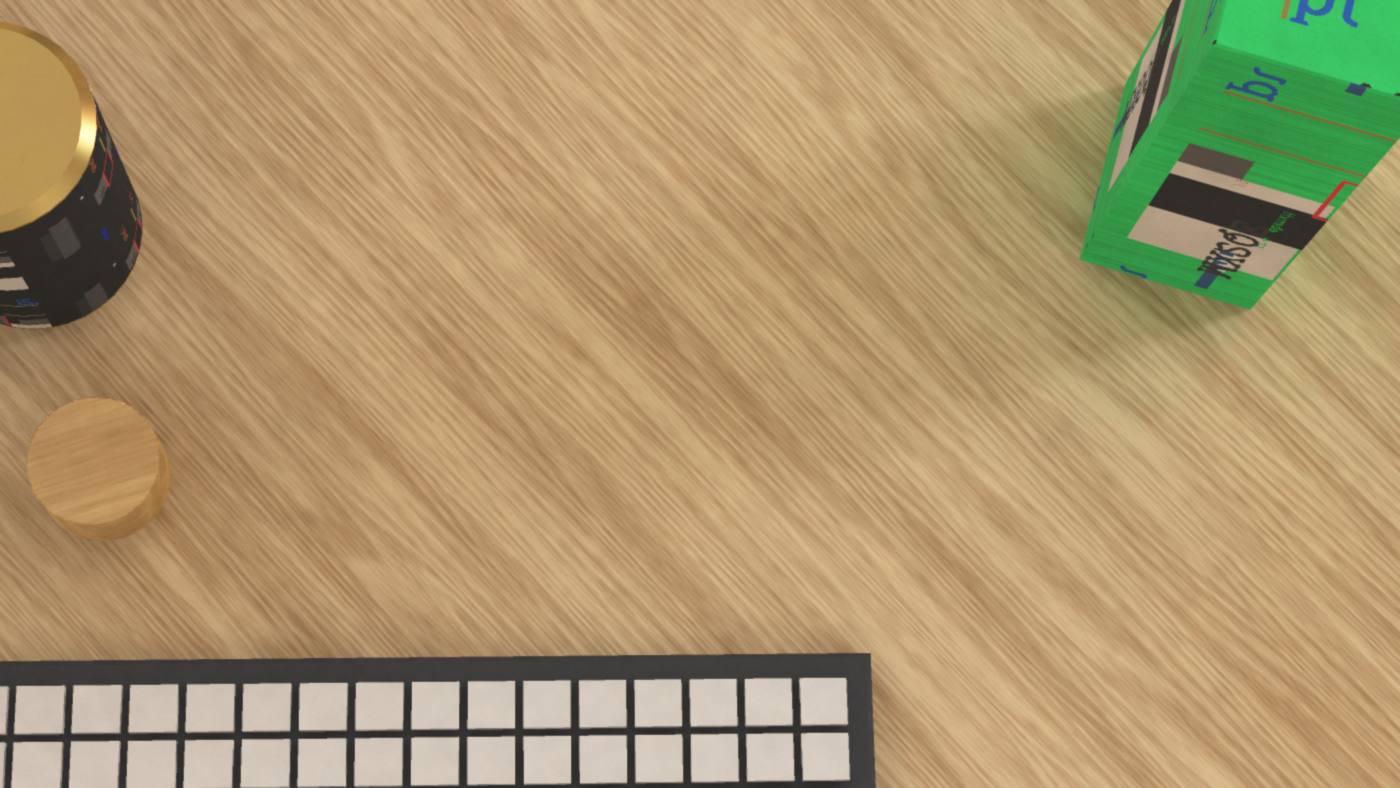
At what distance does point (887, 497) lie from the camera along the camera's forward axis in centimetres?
93.0

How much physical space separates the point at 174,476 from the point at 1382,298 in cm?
44.6

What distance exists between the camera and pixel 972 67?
38.48 inches

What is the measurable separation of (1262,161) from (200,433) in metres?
0.38

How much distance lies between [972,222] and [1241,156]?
0.479ft

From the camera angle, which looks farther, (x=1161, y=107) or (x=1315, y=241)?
(x=1315, y=241)

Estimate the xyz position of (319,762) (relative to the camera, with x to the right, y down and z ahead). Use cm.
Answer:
(-12.8, 12.4, 87.5)

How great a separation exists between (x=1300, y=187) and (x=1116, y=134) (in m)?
0.12

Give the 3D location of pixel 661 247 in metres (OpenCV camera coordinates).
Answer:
(-0.014, -0.054, 0.950)

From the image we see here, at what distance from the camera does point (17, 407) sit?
920 millimetres

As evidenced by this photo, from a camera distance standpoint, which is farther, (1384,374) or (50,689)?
(1384,374)

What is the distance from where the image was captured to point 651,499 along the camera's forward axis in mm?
924

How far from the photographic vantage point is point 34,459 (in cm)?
88.7

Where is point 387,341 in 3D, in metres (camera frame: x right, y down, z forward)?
(-0.113, -0.019, 0.934)

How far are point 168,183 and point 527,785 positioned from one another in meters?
0.26

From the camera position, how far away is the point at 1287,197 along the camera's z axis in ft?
2.80

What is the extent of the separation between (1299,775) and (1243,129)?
0.790 ft

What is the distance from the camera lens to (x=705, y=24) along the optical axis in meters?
0.98

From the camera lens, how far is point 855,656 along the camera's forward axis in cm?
90.0

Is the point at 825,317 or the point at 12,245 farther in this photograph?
the point at 825,317

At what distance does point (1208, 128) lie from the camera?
2.698 ft
